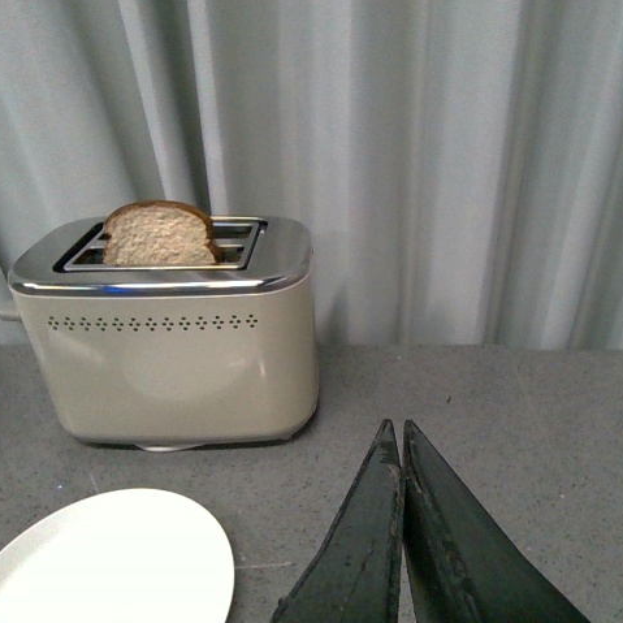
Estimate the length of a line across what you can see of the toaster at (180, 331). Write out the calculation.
Actual size: about 23.9 cm
Edges: (29, 339), (314, 324)
Apparent size = sqrt((314 - 29)^2 + (339 - 324)^2) = 285 px
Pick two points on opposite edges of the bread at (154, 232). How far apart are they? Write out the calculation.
Actual size: about 9.2 cm
Edges: (105, 232), (213, 234)
Apparent size = sqrt((213 - 105)^2 + (234 - 232)^2) = 108 px
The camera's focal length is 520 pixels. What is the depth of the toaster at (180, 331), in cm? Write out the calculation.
Depth = focal length * actual size / apparent size = 520 * 23.9 / 285 = 43.6 cm
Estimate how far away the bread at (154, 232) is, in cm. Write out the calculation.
Depth = focal length * actual size / apparent size = 520 * 9.2 / 108 = 44.3 cm
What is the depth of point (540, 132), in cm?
56.2
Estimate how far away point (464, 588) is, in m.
0.06
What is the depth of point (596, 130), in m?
0.52
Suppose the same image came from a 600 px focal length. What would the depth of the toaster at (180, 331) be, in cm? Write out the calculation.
Depth = focal length * actual size / apparent size = 600 * 23.9 / 285 = 50.3 cm
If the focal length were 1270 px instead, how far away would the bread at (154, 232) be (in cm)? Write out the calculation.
Depth = focal length * actual size / apparent size = 1270 * 9.2 / 108 = 108.2 cm
